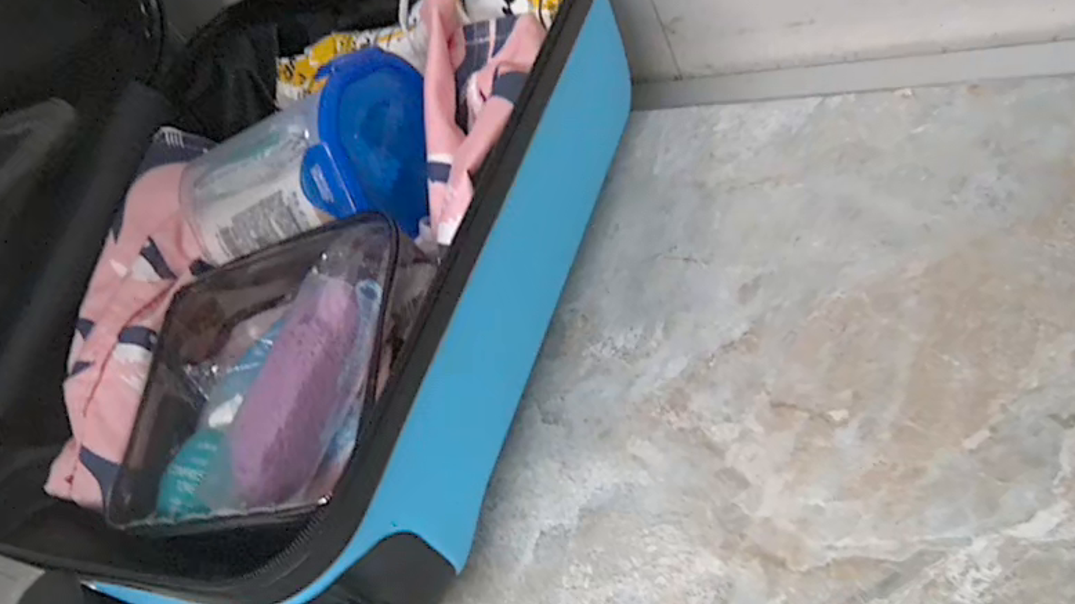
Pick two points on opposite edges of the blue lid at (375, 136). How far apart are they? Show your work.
True span ≈ 7.9 cm
Edge pixels: (358, 214), (394, 54)
Apparent span = sqrt((394 - 358)^2 + (214 - 54)^2) = 164 px
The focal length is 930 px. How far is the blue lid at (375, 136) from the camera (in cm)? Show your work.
Depth = focal length * true span / apparent span = 930 * 7.9 / 164 = 44.8 cm
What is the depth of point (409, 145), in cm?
46.8
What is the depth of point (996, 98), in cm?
42.6
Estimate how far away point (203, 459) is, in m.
0.47
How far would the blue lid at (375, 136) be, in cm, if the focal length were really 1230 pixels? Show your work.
Depth = focal length * true span / apparent span = 1230 * 7.9 / 164 = 59.2 cm
